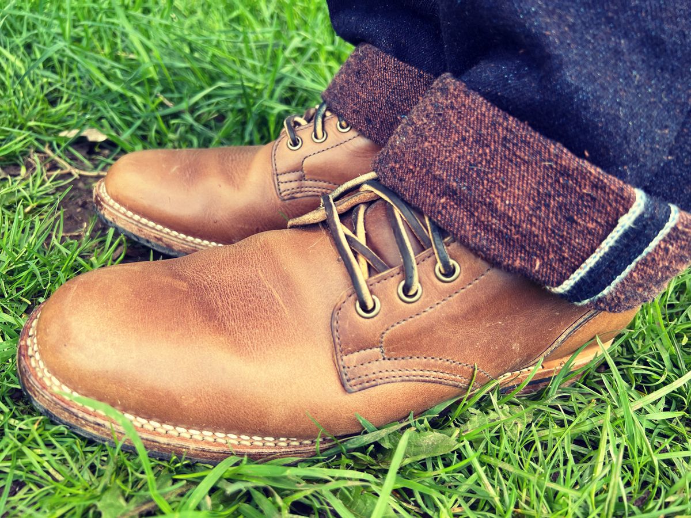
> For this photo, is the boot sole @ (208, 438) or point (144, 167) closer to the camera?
The boot sole @ (208, 438).
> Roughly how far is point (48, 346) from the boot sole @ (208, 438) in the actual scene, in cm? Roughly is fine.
About 8 centimeters.
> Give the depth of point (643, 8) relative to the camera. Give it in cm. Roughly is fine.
About 33 centimeters.
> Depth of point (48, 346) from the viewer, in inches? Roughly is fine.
About 15 inches.
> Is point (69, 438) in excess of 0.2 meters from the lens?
Yes.
